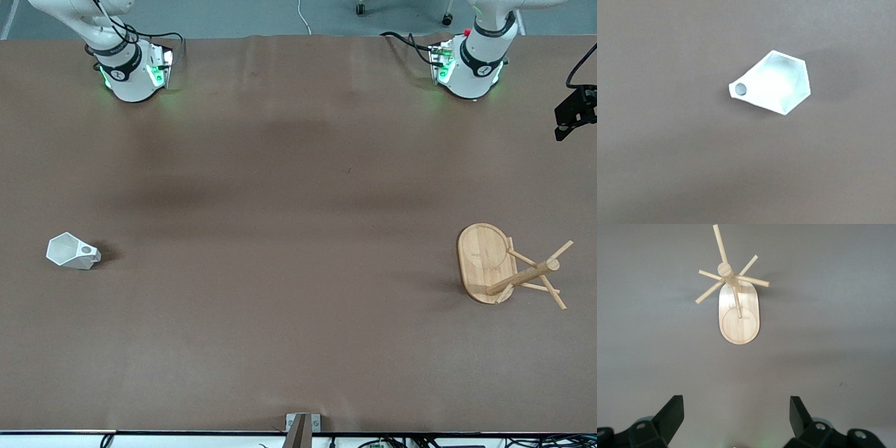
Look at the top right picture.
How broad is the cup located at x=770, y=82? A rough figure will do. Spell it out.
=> Nine centimetres.
